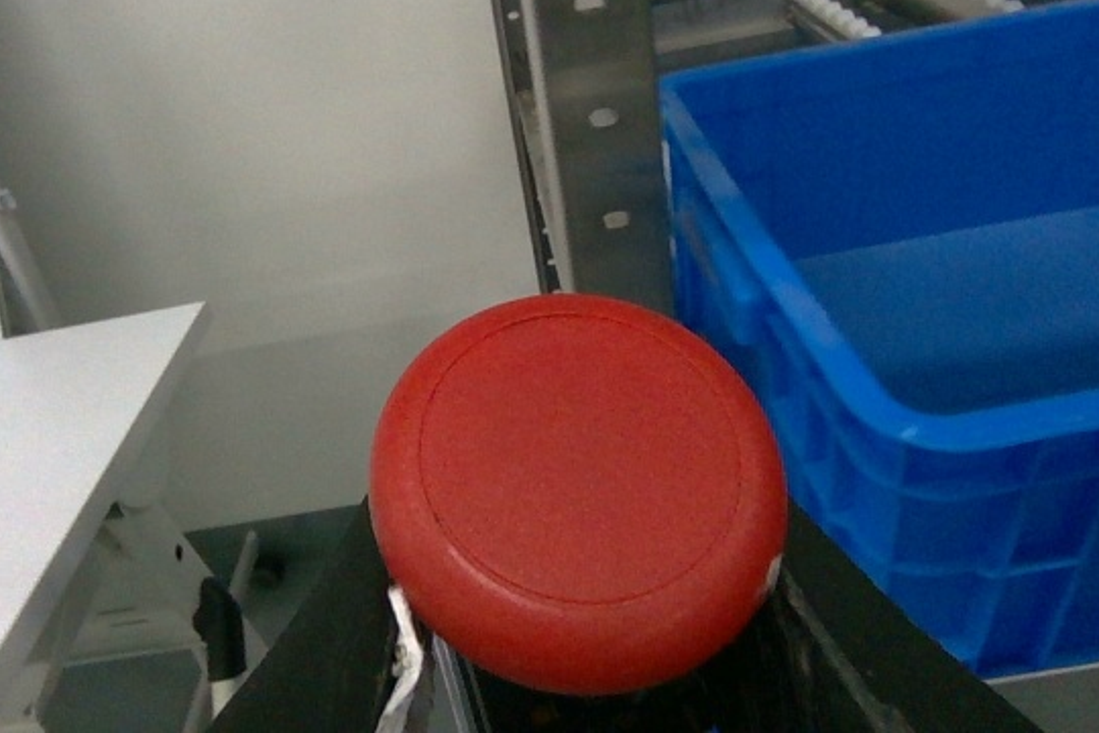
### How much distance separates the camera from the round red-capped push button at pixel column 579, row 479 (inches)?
3 inches

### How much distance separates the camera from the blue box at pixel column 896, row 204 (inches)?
23 inches

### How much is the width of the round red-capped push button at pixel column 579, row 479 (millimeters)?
34 millimeters

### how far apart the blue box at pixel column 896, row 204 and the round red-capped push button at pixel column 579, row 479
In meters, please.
0.60 meters

